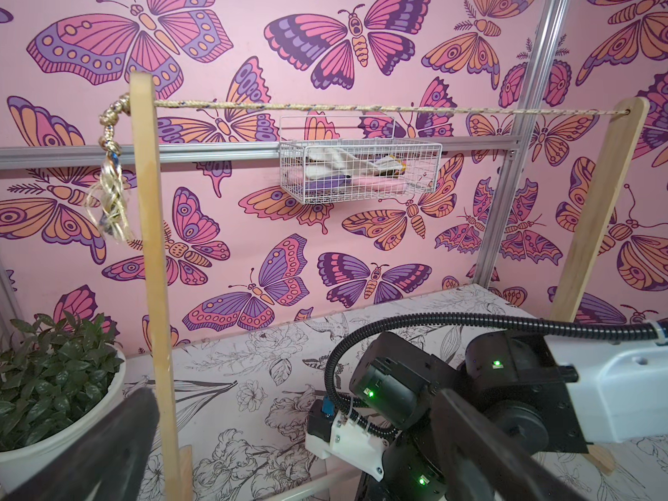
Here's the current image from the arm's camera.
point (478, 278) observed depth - 97.6 centimeters
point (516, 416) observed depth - 22.1 centimeters
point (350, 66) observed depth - 58.2 centimeters
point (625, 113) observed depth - 38.2 centimeters
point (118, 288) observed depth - 50.6 centimeters
